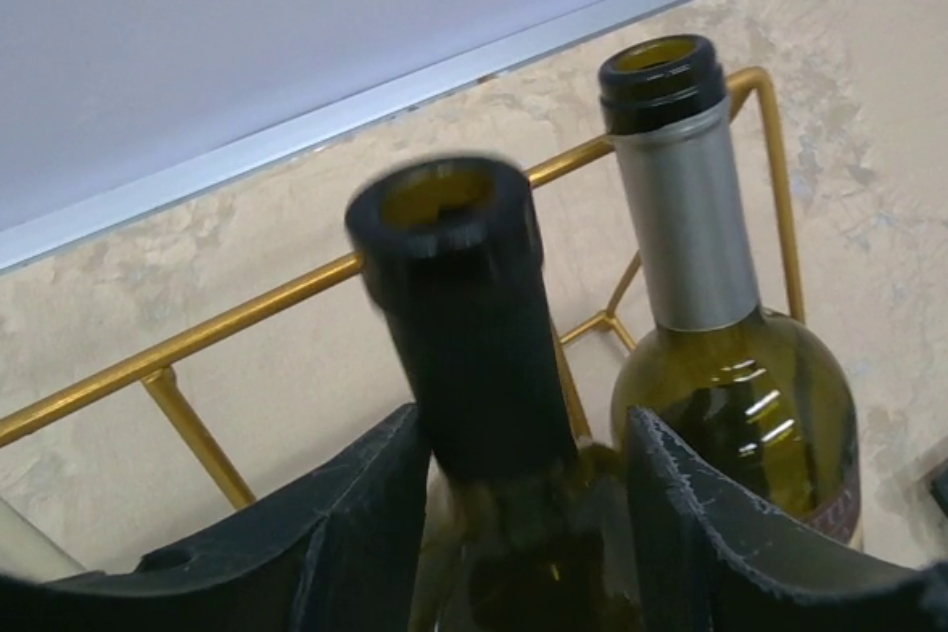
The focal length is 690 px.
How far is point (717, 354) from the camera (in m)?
0.181
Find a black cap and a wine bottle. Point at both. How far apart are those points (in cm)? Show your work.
Black cap: at (660, 79), depth ≈ 14.5 cm
Wine bottle: at (527, 618), depth ≈ 13.8 cm
Gap in the image plane ≈ 11.3 cm
Depth gap = 14.5 − 13.8 = 0.7 cm
Total distance = √(gap in the image plane² + depth gap²) = √(11.3² + 0.7²) = 11.3 cm
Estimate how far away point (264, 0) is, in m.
0.342
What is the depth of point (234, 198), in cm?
37.7
